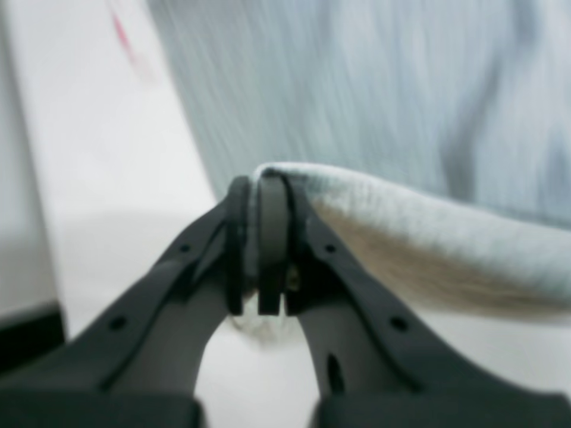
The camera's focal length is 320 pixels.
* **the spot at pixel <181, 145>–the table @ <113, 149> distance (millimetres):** 94
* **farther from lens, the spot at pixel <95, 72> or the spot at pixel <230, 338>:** spot at pixel <95, 72>
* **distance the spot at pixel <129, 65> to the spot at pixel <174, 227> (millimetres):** 191
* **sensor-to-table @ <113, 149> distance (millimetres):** 357
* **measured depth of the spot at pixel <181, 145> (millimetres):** 327
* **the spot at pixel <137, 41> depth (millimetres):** 345
